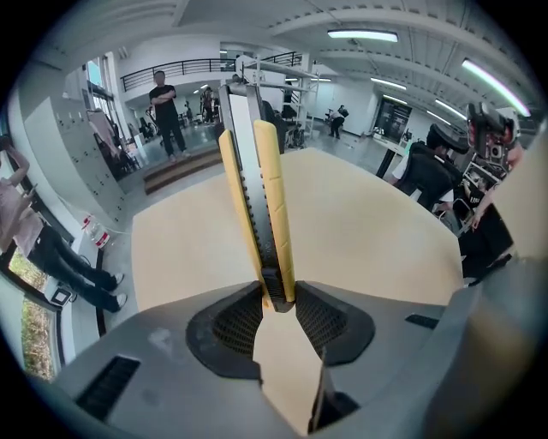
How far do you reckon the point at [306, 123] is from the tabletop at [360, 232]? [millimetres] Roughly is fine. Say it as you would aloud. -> four thousand five hundred seventy-five millimetres
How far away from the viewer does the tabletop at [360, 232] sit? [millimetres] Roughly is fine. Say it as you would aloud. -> three hundred forty-three millimetres
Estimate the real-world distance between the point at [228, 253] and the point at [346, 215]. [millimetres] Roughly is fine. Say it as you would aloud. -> three hundred sixty-two millimetres
